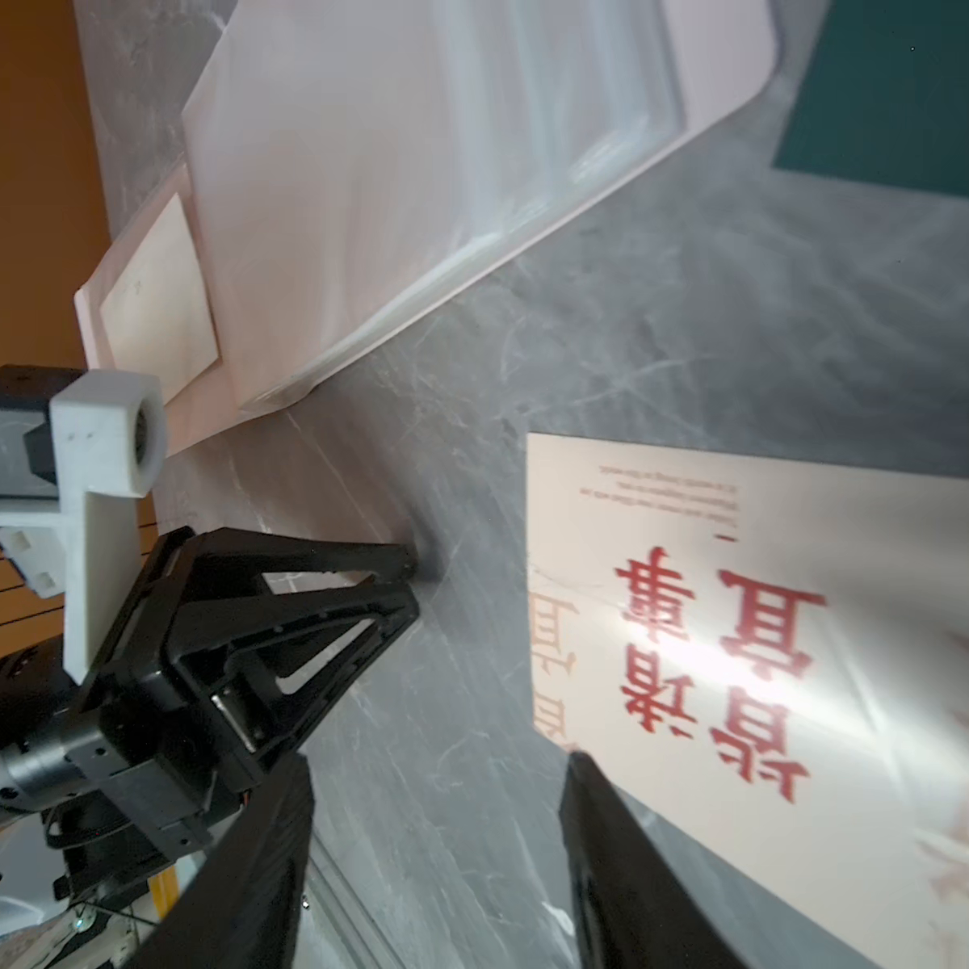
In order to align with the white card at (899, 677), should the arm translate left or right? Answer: Right.
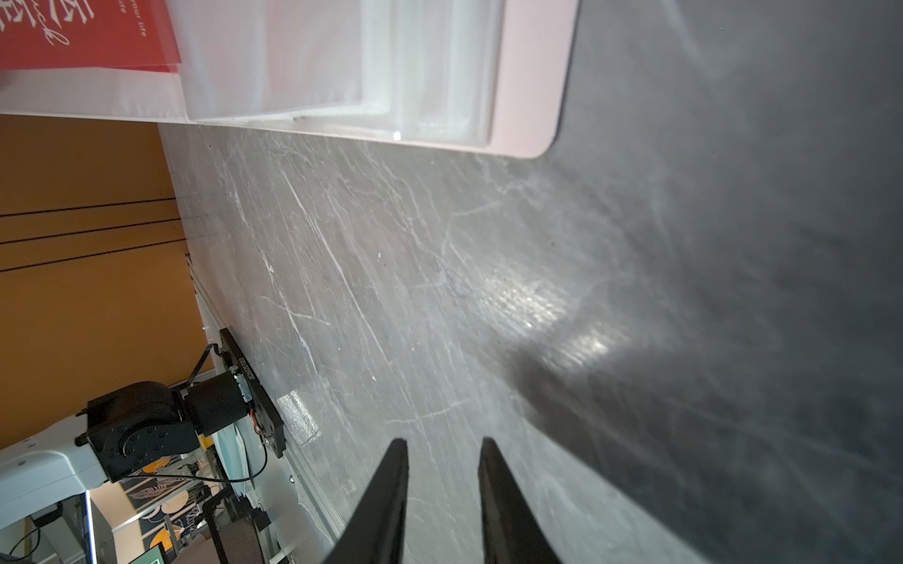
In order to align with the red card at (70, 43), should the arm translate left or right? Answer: Left.
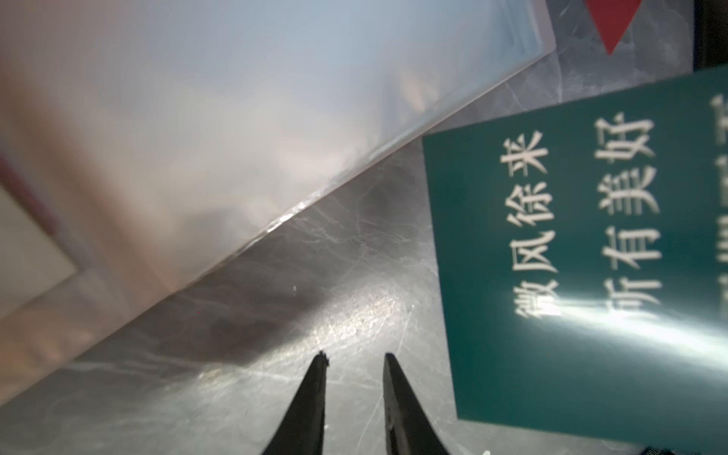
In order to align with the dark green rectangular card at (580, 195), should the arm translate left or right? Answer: Right.
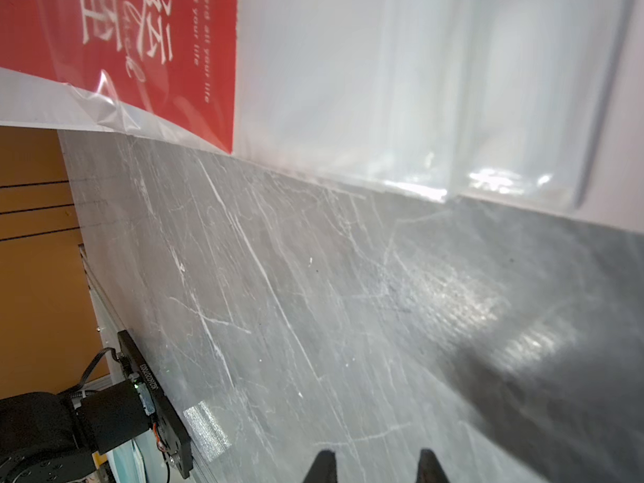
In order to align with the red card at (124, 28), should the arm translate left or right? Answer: Left.
